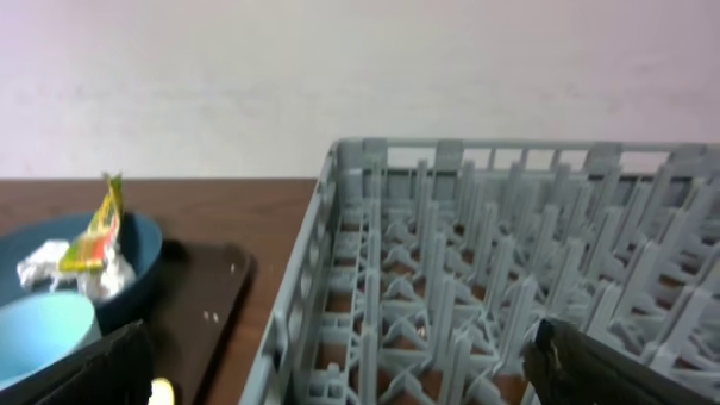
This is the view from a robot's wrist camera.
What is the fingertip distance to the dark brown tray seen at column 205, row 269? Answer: 36.5 centimetres
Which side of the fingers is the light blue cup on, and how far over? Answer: 20.9 centimetres left
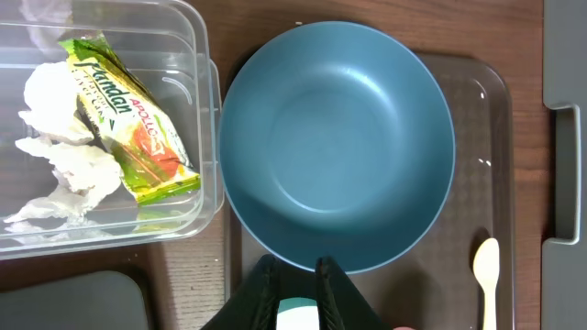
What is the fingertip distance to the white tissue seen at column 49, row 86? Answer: 21.7 centimetres
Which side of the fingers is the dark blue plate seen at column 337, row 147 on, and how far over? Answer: 4.0 centimetres right
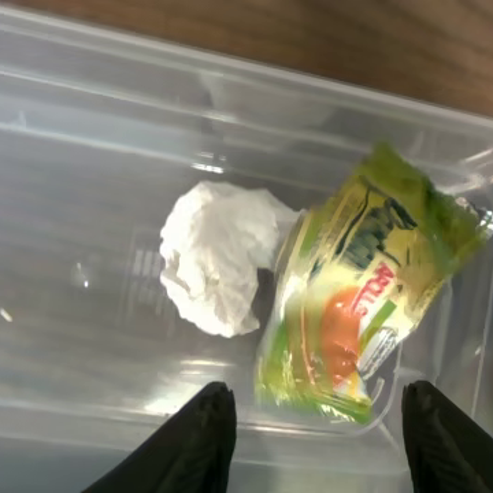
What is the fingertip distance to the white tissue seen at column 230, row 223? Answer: 9.4 centimetres
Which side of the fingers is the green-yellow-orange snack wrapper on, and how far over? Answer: 3.2 centimetres right
